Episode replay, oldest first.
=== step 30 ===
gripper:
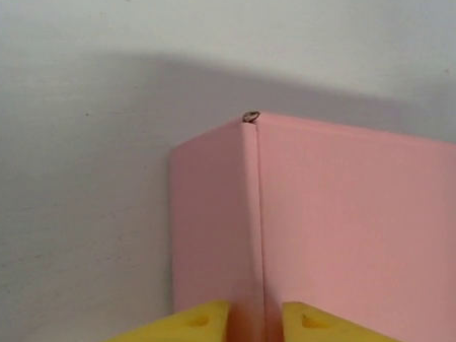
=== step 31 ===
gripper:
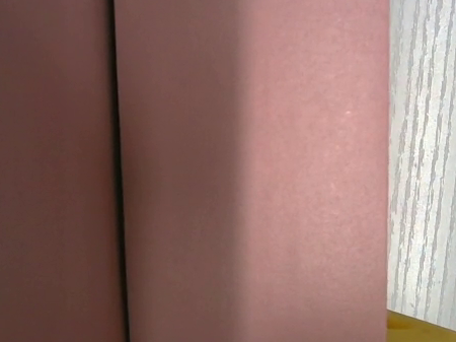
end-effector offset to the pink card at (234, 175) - 4 millimetres left; 47 millimetres up; 17 millimetres back
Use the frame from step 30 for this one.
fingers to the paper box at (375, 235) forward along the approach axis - 31 millimetres
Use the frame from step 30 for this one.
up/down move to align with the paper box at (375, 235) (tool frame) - 3 millimetres up
